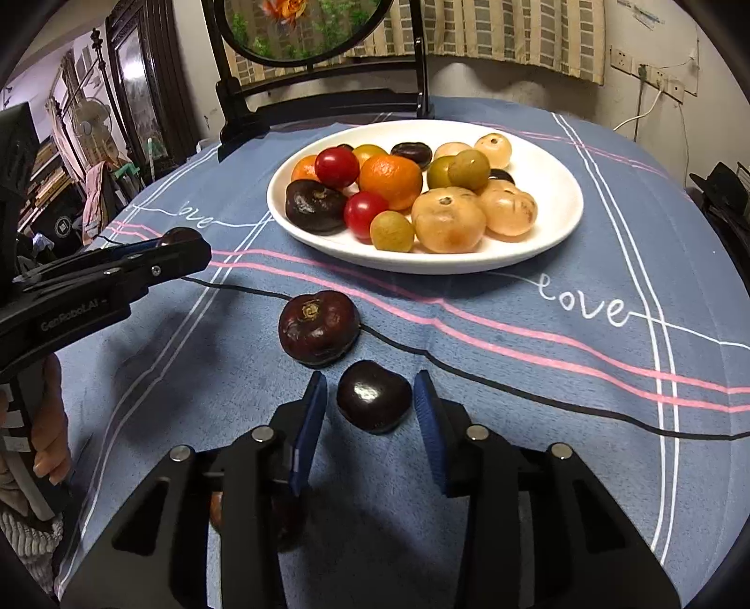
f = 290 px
Comparing how far the white plate located at column 535, row 170 and the dark fruit located at column 373, row 396 are from the camera, the farther is the white plate.
The pale tan round fruit located at column 449, row 220 appears at a camera distance of 14.9 cm.
The dark fruit located at column 373, row 396 measures 3.0 cm across.
